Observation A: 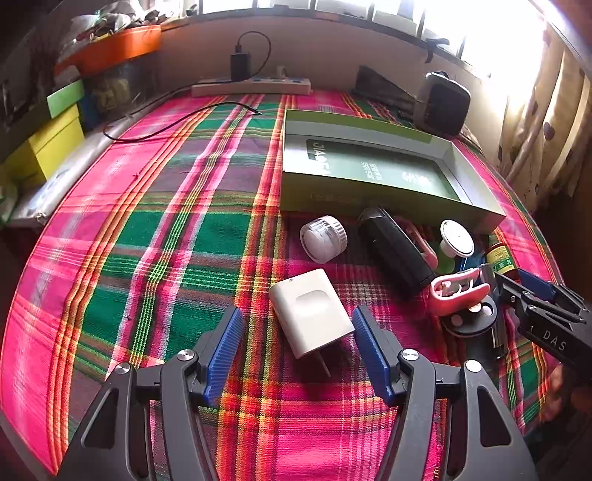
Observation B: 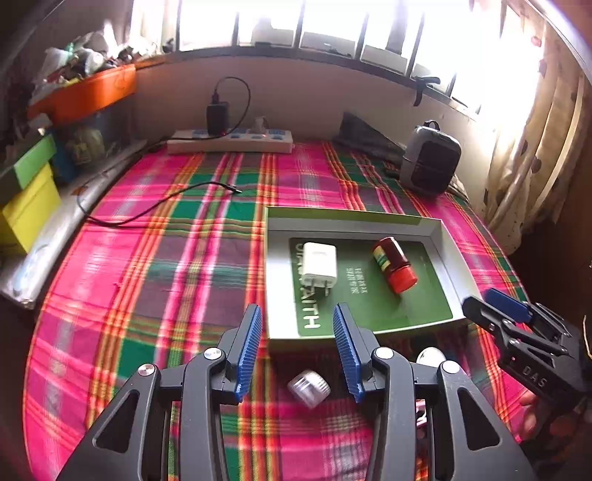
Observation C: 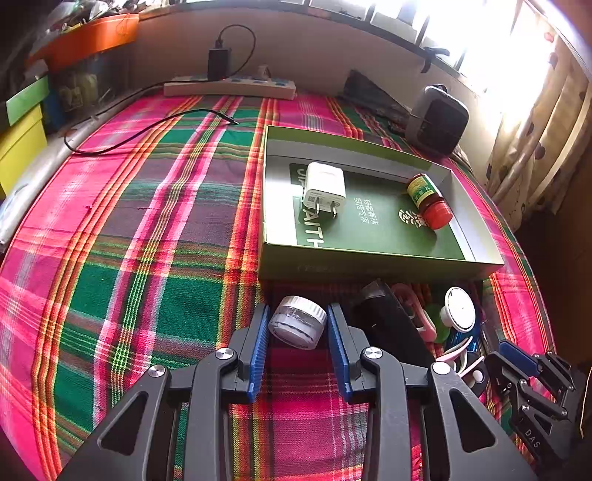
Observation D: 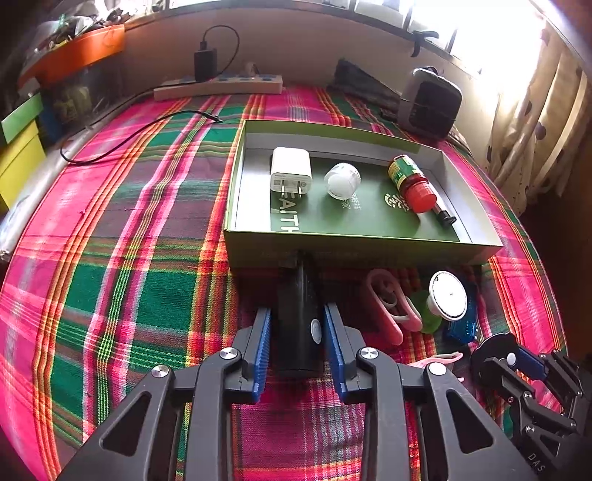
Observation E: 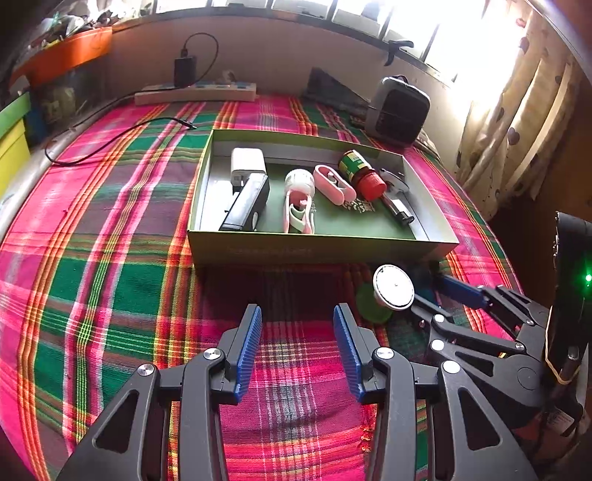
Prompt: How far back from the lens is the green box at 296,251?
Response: 6.0 in

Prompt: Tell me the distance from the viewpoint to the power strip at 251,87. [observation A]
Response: 14.8 in

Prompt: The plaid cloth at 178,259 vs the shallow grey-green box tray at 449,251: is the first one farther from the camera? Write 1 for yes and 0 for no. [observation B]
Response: 0

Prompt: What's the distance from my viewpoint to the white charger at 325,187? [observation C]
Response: 6.8 in

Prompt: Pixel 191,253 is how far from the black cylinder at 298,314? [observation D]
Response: 3.4 in

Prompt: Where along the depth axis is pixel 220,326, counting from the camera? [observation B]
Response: 7.1 in

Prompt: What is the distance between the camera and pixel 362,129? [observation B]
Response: 18.3 in

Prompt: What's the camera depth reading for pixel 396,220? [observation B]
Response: 10.5 in

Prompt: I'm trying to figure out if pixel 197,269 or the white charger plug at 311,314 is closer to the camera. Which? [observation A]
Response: The white charger plug at 311,314

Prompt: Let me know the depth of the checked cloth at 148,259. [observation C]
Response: 5.1 in

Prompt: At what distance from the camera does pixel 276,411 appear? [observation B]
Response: 5.5 in

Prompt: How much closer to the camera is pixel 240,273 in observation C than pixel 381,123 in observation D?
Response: 7.9 in

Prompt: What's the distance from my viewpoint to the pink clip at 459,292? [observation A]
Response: 4.8 in

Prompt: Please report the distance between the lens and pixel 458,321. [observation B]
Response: 7.1 in

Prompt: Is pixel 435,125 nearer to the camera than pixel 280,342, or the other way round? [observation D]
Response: Pixel 280,342

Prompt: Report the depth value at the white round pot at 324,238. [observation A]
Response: 5.3 in

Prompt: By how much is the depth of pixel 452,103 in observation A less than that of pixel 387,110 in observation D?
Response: 4.1 in

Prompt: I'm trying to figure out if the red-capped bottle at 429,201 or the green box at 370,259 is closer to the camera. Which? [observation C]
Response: The green box

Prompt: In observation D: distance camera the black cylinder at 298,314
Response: 4.0 in

